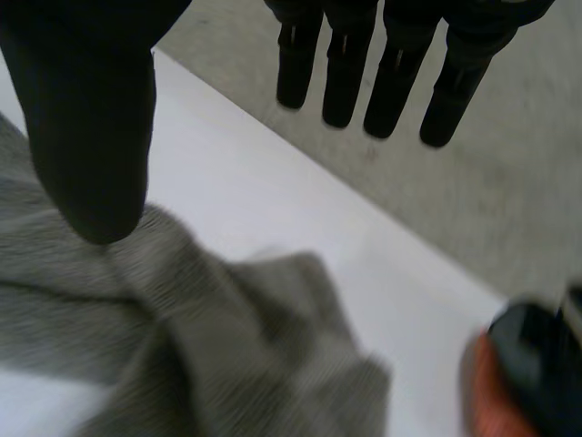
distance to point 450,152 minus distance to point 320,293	23.6 centimeters
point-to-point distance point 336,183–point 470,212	23.1 centimeters
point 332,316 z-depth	33.3 centimeters
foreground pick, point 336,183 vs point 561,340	point 561,340
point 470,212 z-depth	60.0 centimeters
